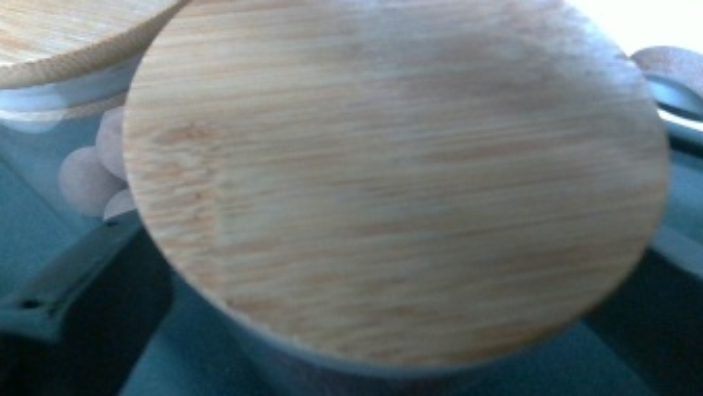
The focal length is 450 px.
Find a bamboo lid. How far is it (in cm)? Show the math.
Pixel: (389, 155)
Opposite edges: (126, 158), (666, 158)
Size in the image = 666 − 126 = 540 px
True size ≈ 5.8 cm
Depth = focal length × true size / size in the image = 450 × 5.8 / 540 = 4.8 cm
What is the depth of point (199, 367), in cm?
12.4
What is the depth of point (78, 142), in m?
0.080
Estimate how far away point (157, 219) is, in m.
0.044
